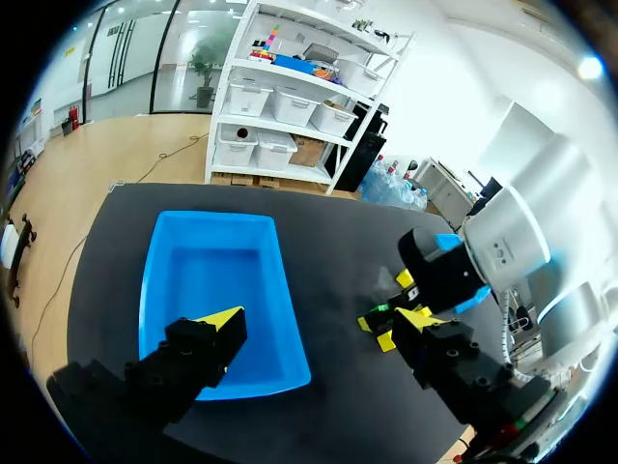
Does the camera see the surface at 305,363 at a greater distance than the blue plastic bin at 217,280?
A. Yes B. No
B
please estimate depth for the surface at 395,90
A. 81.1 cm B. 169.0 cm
B
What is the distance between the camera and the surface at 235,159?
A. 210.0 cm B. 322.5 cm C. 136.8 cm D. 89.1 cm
C
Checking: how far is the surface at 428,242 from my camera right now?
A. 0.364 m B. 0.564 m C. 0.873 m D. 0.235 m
D
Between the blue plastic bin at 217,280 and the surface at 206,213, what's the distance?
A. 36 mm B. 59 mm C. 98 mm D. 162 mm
C
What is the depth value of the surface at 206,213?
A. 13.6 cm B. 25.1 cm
B
